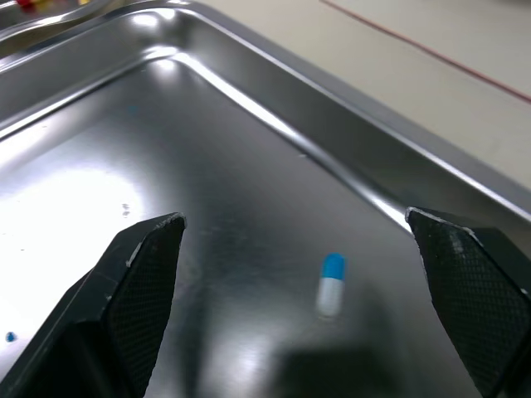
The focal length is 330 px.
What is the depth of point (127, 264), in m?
0.065
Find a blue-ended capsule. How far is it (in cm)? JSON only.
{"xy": [333, 277], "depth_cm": 11.7}
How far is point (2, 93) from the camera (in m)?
0.170
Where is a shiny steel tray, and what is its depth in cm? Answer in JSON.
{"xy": [158, 109], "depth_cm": 17.7}
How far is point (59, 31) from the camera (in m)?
0.185
